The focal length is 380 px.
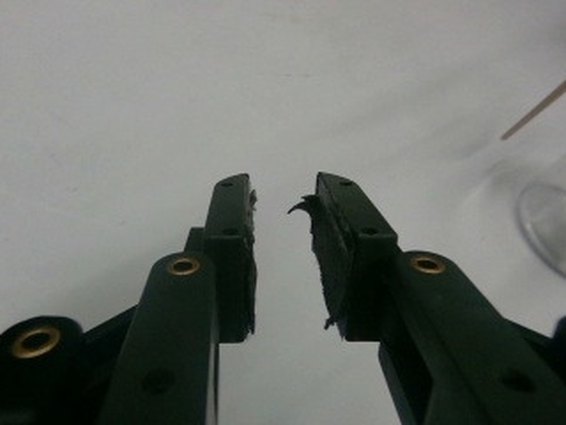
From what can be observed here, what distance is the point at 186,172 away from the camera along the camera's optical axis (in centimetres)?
20.5

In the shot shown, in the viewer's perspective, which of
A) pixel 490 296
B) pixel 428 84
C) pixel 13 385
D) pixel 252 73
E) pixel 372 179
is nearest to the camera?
pixel 13 385

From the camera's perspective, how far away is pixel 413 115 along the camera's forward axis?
0.923 ft

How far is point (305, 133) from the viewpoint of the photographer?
0.802 feet

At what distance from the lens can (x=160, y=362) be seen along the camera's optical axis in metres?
0.052

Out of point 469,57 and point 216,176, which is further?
point 469,57

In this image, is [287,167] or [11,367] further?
[287,167]

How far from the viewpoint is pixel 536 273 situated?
0.740 feet

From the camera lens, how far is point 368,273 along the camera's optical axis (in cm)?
7.7

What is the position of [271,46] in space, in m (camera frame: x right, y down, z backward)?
(-0.009, -0.125, -0.289)

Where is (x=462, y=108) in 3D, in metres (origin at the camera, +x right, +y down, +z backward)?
(0.136, -0.079, -0.300)

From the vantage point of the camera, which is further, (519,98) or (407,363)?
(519,98)

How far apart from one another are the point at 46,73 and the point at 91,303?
0.154 meters

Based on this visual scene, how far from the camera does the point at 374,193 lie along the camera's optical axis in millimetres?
230

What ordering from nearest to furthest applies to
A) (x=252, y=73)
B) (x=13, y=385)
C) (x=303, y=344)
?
(x=13, y=385) → (x=303, y=344) → (x=252, y=73)

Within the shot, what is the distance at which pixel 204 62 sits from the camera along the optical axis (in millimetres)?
261

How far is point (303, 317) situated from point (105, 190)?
0.115 metres

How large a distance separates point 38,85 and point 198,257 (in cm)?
20.5

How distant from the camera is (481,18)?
15.49 inches

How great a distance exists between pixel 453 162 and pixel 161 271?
0.238 m

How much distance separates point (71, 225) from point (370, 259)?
150 millimetres

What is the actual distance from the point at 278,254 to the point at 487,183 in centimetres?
15.7

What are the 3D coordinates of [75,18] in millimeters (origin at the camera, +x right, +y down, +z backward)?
(-146, -136, -257)
